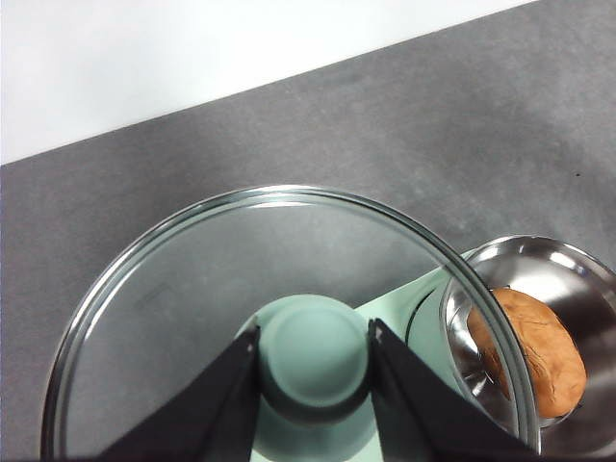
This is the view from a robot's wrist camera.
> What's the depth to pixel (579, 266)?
It's about 33.6 centimeters away.
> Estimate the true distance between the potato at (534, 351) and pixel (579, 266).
The distance is about 8.6 centimeters.
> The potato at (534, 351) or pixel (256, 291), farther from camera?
Pixel (256, 291) is farther.
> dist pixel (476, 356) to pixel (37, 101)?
About 45.5 centimeters apart.
